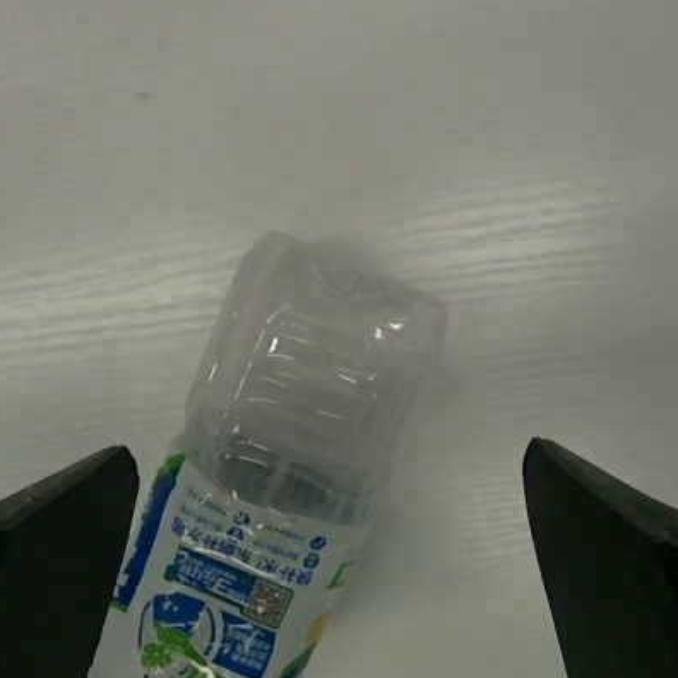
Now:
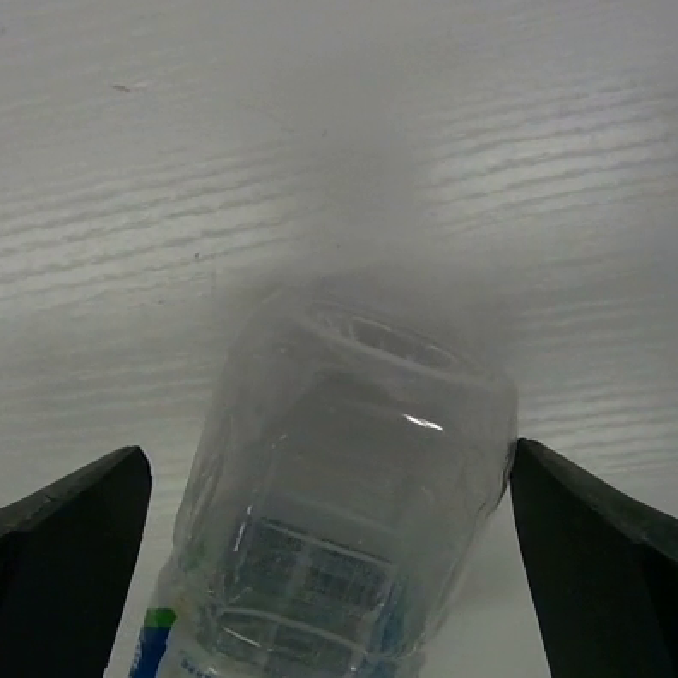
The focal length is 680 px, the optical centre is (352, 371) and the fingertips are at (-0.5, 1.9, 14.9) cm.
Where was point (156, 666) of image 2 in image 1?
[166, 499]
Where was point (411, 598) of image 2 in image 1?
[365, 448]
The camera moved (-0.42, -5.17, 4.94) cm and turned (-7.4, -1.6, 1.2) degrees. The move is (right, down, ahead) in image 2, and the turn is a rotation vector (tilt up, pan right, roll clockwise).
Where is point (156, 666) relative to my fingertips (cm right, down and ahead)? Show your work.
Same point in image 1: (166, 499)
Lens distortion: small
Without the rotation = (166, 499) rotated by (7.4, 1.6, -1.2) degrees = (191, 413)
Parallax in y = 413 - 666 = -253 px
Pixels from centre = 413 - 371 = 42 px
Depth = (focal length * move down - pixels from centre * move ahead) / parallax = (680 * (-5.17) - 42 * 4.94) / (-253) = (-3515.6 - 207.48) / (-253) = -3723.08 / (-253) = 14.7 cm
Right of the camera = (x - centre x) * depth / focal length = (156 - 352) * 14.7 / 680 = -4.2 cm
Down from the camera = (y - centre y) * depth / focal length = (666 - 371) * 14.7 / 680 = 6.4 cm
From the fingertips = (right, down, depth) - fingertips = (-4.2, 6.4, 14.7) - (-0.5, 1.9, 14.9) = (-3.7, 4.5, -0.2) cm
Between the fingers? no
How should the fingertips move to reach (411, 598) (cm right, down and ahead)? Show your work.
Same point in image 1: (365, 448)
Lens distortion: small
Without the rotation = (365, 448) rotated by (7.4, 1.6, -1.2) degrees = (385, 359)
Parallax in y = 359 - 598 = -239 px
Pixels from centre = 359 - 371 = -12 px
Depth = (focal length * move down - pixels from centre * move ahead) / parallax = (680 * (-5.17) - (-12) * 4.94) / (-239) = (-3515.6 - (-59.28)) / (-239) = -3456.32 / (-239) = 14.5 cm
Right of the camera = (x - centre x) * depth / focal length = (411 - 352) * 14.5 / 680 = 1.3 cm
Down from the camera = (y - centre y) * depth / focal length = (598 - 371) * 14.5 / 680 = 4.8 cm
From the fingertips = (right, down, depth) - fingertips = (1.3, 4.8, 14.5) - (-0.5, 1.9, 14.9) = (1.8, 2.9, -0.4) cm
Between the fingers? maybe
